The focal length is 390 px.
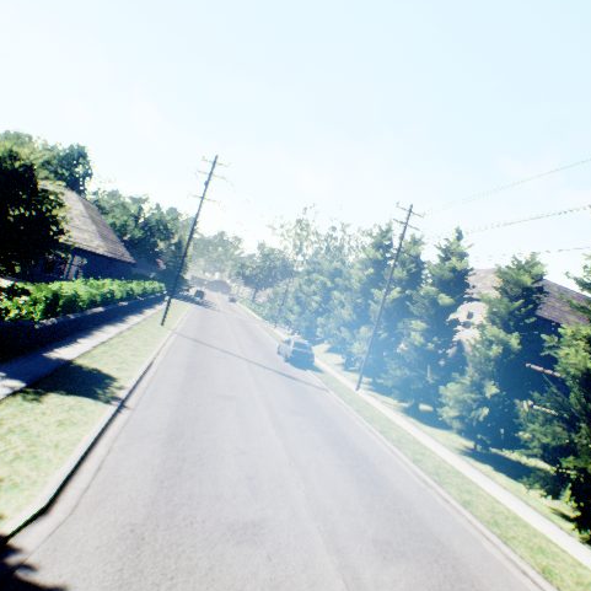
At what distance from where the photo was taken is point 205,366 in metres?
18.7

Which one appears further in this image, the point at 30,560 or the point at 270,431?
the point at 270,431

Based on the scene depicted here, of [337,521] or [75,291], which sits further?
[75,291]

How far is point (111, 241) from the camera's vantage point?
120 ft

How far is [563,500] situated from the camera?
9.99 meters

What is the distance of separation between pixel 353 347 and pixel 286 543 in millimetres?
20924

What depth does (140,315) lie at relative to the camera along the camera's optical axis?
29493 mm

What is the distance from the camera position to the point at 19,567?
4851 mm

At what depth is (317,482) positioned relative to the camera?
9.28 meters

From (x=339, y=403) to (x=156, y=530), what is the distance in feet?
44.7

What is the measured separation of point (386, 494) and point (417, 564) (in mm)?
2731

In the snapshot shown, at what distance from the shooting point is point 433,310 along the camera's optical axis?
21.6 metres

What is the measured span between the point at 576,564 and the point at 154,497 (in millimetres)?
9210

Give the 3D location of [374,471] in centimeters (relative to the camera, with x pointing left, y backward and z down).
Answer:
(-228, -1101, 505)

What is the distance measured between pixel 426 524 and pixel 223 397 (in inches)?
319

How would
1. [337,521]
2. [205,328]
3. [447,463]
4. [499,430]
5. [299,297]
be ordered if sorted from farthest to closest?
[299,297], [205,328], [499,430], [447,463], [337,521]

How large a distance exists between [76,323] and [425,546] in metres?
16.1

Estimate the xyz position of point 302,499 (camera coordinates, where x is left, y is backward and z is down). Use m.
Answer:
(-0.19, -8.23, 4.30)

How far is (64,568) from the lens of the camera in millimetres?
4984

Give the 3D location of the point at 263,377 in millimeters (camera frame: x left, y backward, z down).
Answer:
(1507, -19873, 4162)

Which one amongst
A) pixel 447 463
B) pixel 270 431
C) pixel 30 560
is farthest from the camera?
pixel 447 463

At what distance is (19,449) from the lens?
23.8 ft

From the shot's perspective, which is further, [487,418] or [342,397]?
[342,397]
